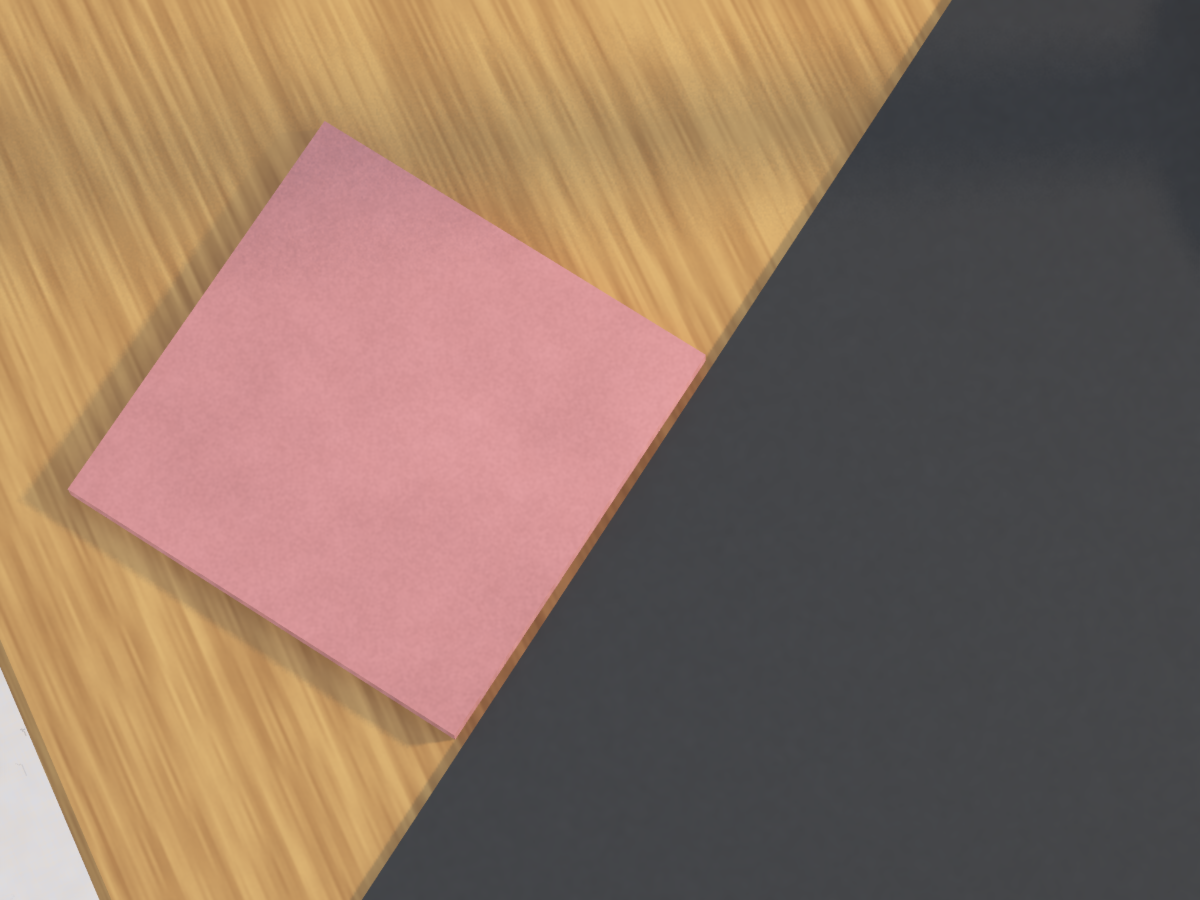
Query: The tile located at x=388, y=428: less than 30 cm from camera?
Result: no
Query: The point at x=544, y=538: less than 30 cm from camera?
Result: no
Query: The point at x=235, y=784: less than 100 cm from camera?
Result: yes
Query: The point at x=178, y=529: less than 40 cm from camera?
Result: no
